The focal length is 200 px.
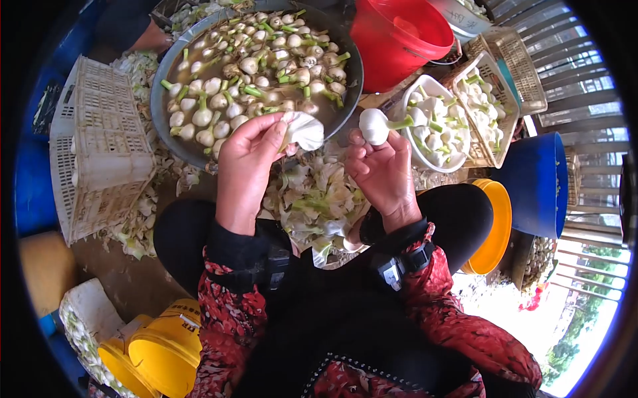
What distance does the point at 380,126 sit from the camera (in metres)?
0.230

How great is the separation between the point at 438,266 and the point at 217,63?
0.733 metres

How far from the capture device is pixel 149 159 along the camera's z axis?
1.393 feet

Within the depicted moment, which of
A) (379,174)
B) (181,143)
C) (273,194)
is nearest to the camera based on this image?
(379,174)

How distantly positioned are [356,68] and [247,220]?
0.519 metres

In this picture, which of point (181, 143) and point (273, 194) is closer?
point (181, 143)

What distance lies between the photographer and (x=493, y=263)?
1.582ft

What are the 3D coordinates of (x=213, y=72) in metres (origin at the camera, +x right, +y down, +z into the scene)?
(-0.323, -0.373, 0.438)

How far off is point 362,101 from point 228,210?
25.70 inches

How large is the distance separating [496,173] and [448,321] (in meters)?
1.020

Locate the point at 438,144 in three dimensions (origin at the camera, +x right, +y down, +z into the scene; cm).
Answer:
(31.5, -15.7, 49.1)

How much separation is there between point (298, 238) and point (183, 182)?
0.445 metres

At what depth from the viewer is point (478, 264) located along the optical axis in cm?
50.8

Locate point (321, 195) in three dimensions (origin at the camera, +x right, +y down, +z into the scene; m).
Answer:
(-0.011, -0.016, 0.568)

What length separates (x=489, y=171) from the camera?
0.845 metres

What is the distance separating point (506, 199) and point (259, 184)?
2.390 ft

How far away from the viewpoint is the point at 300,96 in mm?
494

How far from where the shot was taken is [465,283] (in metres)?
0.851

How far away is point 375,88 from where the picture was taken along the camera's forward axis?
2.151 feet

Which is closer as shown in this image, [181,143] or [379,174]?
[379,174]

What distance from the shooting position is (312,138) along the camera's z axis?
0.241 metres

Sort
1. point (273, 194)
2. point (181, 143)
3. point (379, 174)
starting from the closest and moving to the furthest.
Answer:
point (379, 174) < point (181, 143) < point (273, 194)
